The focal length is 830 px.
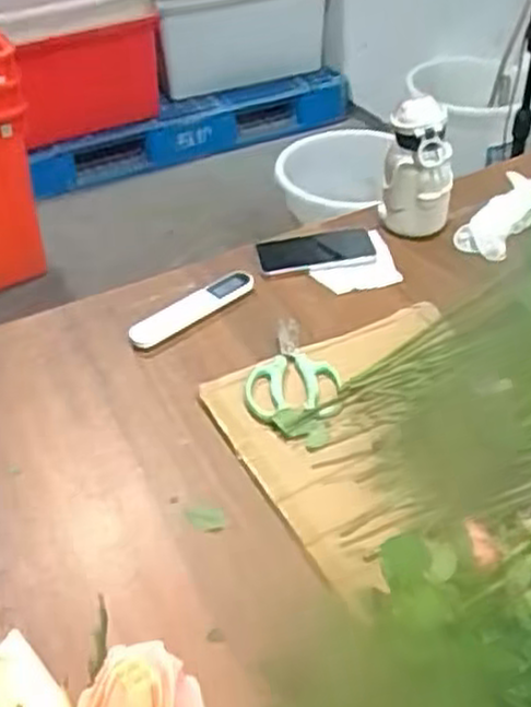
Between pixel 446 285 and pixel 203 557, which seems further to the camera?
pixel 446 285

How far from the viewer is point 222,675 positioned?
2.195 ft

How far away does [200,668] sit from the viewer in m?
0.678

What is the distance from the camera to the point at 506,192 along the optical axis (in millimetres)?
1302

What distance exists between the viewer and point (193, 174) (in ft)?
9.497

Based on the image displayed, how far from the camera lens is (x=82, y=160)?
2.734 m

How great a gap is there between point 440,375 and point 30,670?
2.337ft

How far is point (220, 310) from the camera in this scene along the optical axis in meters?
1.012

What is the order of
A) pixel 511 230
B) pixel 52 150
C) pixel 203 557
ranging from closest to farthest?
pixel 203 557
pixel 511 230
pixel 52 150

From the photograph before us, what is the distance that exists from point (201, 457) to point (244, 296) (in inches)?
10.48

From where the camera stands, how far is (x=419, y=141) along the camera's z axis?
1132 millimetres

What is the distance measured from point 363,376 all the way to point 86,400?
317mm

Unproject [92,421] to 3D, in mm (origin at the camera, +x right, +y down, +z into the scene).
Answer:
(-193, 75, 926)

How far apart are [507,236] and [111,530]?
758 millimetres

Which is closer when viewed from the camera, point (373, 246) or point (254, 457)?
point (254, 457)

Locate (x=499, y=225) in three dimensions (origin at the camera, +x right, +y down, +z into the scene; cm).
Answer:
(35.4, -19.3, 123.7)

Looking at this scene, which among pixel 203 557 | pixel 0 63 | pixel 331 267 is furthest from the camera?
pixel 0 63

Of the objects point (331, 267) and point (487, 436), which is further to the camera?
point (331, 267)

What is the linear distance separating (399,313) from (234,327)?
21.0 cm

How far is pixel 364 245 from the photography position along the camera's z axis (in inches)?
45.72

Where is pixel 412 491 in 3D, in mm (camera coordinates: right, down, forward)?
(141, 131, 796)

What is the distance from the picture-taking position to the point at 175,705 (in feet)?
0.840

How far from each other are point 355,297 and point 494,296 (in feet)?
0.601
